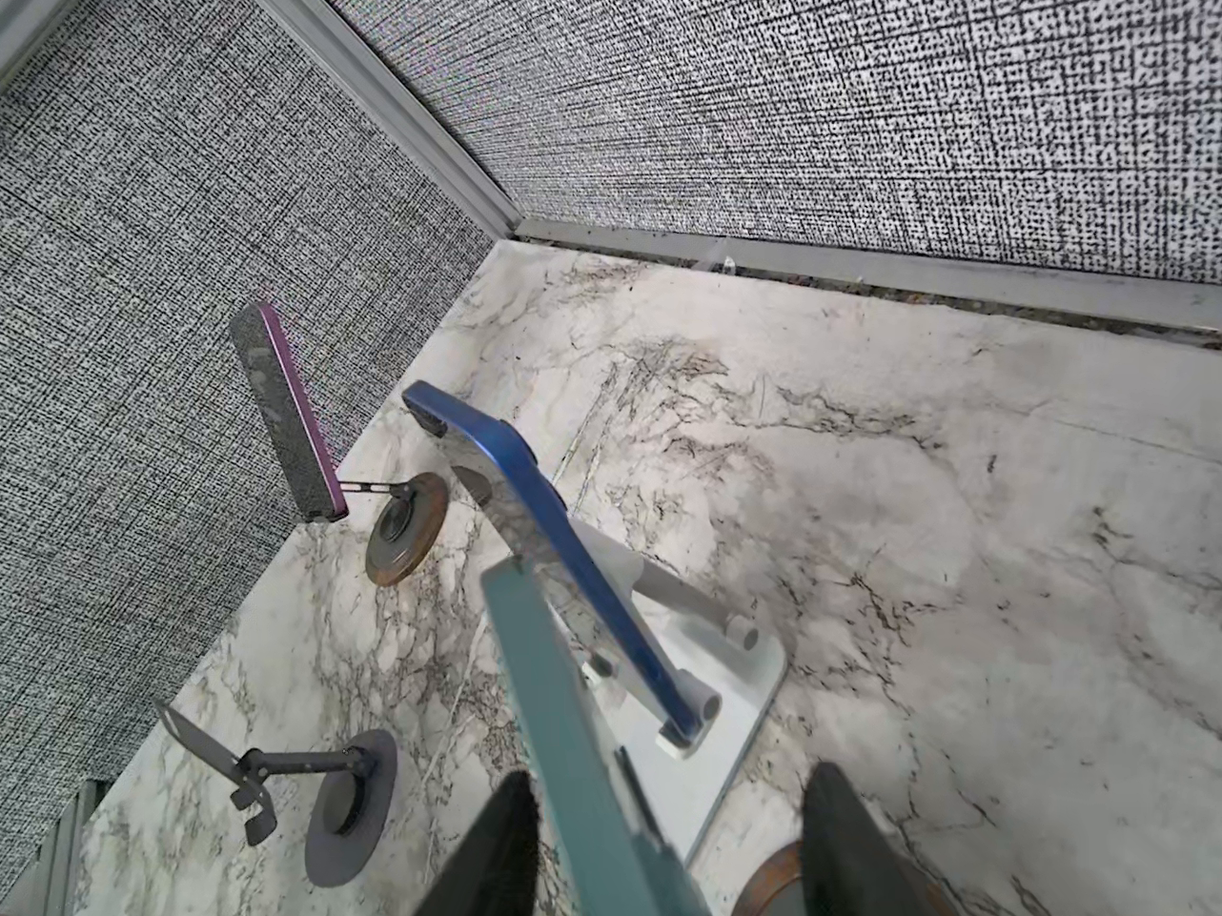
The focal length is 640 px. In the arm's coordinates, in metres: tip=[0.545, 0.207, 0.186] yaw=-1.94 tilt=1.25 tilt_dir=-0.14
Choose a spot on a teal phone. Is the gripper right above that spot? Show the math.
Teal phone: at (578, 763)
Going straight down, the gripper lands at: (647, 806)
Error right in the picture ≈ 0.008 m (measured in the arm's xy plane; from this camera angle, the point appears left of the landing spot)
Error up in the picture ≈ -0.002 m
Picture right, in the arm's axes = (cos(yaw), sin(yaw)) = (cos(-1.94), sin(-1.94)) = (-0.361, -0.933)
Picture up, in the arm's axes = (-sin(yaw), cos(yaw)) = (0.933, -0.361)
Move = error right * picture right + error up * picture up = 0.008 * (-0.361, -0.933) + (-0.002) * (0.933, -0.361) = (-0.005, -0.007) m
New position = tip + move = (0.545, 0.207) + (-0.005, -0.007) = (0.540, 0.200) m
Distance to move = sqrt((-0.005)^2 + (-0.007)^2) = 0.009 m
Lined up (within 0.02 m)? 0.009 < 0.02, so yes
